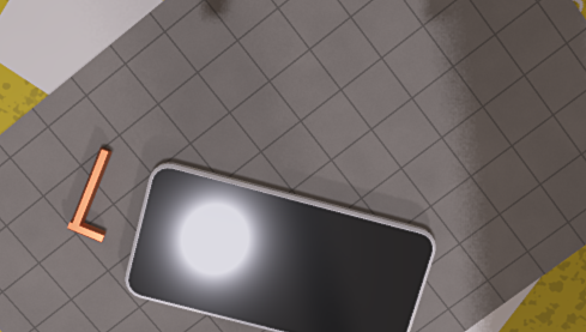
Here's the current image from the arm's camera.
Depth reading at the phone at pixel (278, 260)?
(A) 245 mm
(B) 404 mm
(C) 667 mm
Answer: B
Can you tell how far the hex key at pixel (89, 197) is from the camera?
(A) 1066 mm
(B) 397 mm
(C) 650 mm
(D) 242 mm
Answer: B
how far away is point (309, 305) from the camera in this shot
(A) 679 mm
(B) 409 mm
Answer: B
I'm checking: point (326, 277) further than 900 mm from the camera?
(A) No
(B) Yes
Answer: A
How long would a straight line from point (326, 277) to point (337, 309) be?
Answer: 20 mm
